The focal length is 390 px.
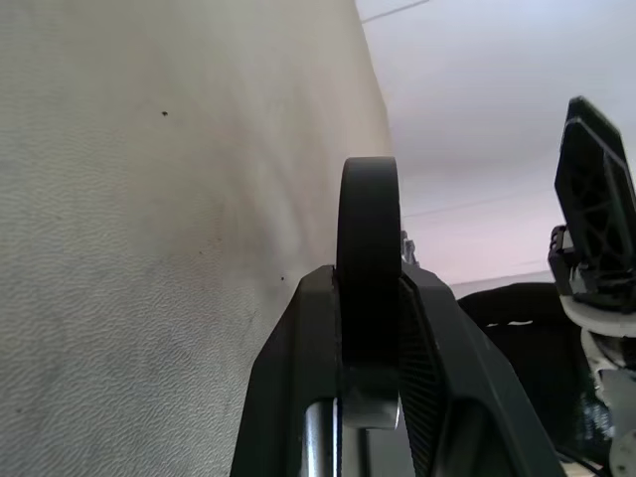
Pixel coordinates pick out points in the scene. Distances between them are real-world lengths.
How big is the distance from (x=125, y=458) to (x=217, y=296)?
5.0cm

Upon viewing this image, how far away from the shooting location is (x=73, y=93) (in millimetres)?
86

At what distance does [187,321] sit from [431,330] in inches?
2.66

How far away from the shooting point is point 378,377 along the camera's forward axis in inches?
3.45

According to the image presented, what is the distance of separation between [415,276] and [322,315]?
0.91 inches

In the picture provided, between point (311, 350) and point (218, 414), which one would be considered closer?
point (311, 350)

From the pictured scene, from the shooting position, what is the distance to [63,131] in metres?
0.08

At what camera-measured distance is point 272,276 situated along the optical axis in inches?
6.24

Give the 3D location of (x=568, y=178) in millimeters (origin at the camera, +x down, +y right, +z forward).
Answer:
(-28, 110, 170)

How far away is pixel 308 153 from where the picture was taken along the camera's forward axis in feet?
0.76

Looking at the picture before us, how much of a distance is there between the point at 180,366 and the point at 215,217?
1.93 inches

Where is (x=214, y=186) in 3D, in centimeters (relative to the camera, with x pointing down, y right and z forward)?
(-1.9, -3.5, 13.1)

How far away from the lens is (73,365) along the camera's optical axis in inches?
2.85

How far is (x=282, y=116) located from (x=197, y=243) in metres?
0.11

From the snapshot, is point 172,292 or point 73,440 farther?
point 172,292

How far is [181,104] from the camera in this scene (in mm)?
124

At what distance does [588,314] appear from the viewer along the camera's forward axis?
0.670 feet

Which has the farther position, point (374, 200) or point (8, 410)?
point (374, 200)

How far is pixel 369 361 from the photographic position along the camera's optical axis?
86 mm

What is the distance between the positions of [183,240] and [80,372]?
0.04 m

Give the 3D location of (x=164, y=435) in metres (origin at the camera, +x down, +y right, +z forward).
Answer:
(0.045, -0.036, 0.090)
